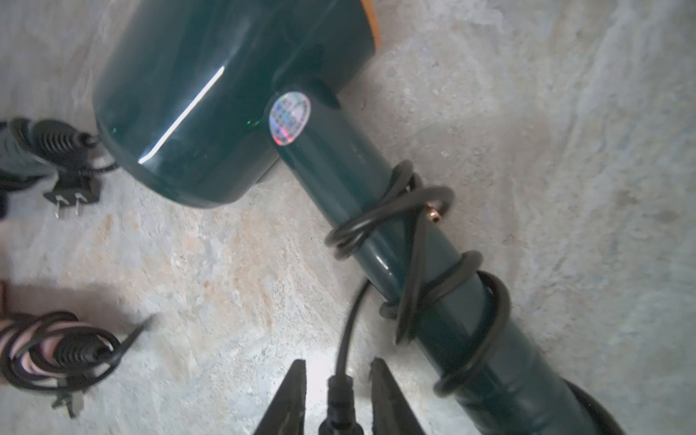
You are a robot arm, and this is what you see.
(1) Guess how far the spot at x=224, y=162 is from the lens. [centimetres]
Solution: ~10.6 centimetres.
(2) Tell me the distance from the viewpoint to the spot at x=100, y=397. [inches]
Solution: ~8.3 inches.
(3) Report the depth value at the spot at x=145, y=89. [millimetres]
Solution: ~93 millimetres.
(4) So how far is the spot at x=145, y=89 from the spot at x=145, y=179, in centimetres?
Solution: ~3.3 centimetres.
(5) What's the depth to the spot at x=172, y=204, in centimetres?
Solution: ~18.3 centimetres.
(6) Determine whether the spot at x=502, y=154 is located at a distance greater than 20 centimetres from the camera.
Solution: No.
